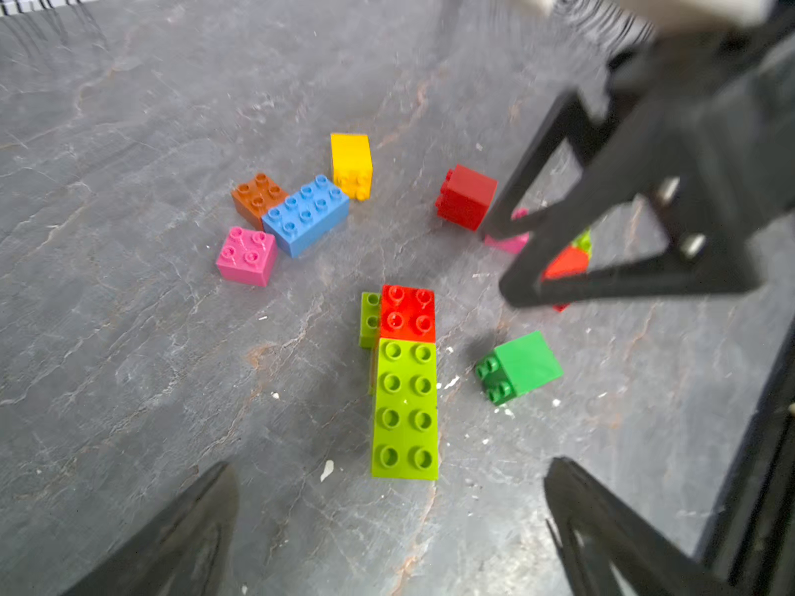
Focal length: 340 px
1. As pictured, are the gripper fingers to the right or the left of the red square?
left
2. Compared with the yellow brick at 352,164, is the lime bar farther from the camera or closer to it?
closer
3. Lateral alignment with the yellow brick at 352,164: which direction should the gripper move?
left
